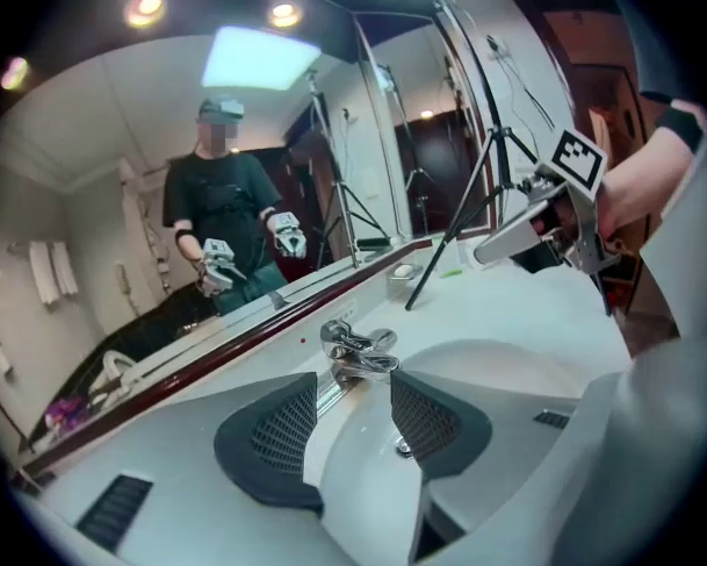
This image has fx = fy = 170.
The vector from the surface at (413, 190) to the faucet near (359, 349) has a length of 32.8 inches.
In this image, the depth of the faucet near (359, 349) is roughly 10.2 inches.
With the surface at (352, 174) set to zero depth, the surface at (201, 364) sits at -28.5 inches.
